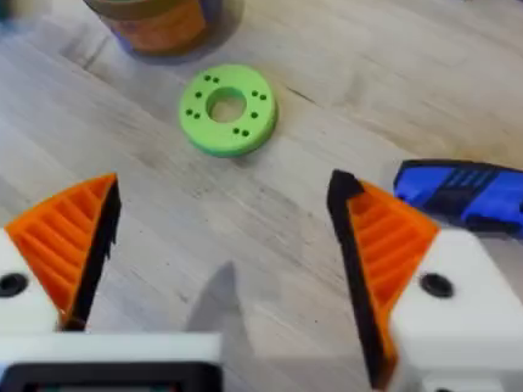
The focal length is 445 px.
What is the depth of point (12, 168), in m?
0.443
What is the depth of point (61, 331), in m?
0.141
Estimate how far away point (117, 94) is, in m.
0.452
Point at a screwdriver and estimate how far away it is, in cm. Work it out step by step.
Location: (500, 202)
Opposite edges: (492, 233), (502, 167)
Size in the image = sqrt((502 - 492)^2 + (233 - 167)^2) = 67 px
True size ≈ 4.9 cm
Distance = focal length * true size / size in the image = 445 * 4.9 / 67 = 32.5 cm
